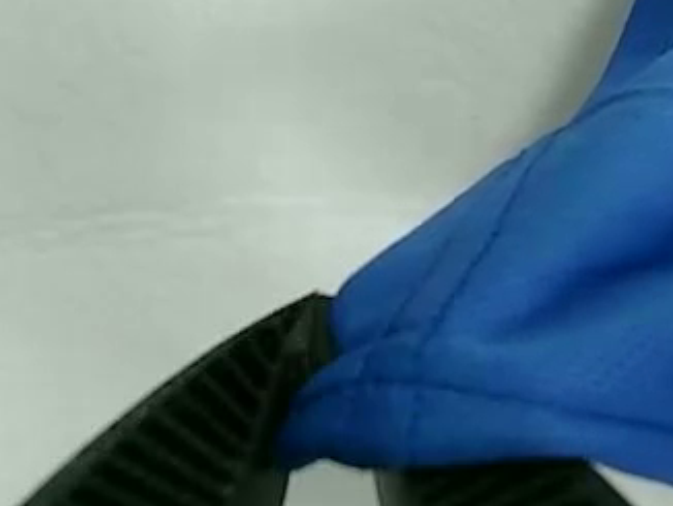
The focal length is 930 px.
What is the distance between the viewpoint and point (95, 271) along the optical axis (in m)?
0.326

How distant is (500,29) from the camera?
0.263 m

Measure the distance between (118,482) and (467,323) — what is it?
42 millimetres

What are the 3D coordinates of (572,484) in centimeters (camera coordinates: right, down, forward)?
(2.5, 2.4, 9.8)

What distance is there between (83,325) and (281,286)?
7.8 cm

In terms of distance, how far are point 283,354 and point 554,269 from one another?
38 mm

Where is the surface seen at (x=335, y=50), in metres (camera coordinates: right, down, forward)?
(0.000, -0.062, 0.283)

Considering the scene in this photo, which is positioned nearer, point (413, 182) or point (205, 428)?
point (205, 428)

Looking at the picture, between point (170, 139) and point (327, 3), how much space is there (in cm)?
7.0

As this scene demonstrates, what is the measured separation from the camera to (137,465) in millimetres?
103

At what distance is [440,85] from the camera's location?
0.271 meters

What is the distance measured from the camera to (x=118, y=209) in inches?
12.60

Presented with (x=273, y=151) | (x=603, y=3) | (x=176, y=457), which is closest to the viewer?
(x=176, y=457)

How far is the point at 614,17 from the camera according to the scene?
25.0 cm

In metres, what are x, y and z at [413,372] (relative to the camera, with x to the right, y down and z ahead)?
(0.009, 0.014, 0.106)

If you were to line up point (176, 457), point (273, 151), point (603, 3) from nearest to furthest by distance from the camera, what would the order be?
point (176, 457)
point (603, 3)
point (273, 151)

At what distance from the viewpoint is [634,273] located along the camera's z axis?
120 millimetres

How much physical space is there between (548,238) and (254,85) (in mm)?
192

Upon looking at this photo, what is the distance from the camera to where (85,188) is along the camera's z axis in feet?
1.064

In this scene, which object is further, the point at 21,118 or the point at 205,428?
the point at 21,118

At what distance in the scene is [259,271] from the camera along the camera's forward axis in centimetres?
30.2

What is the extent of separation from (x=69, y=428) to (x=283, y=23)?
6.33 inches

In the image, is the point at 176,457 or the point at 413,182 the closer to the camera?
the point at 176,457
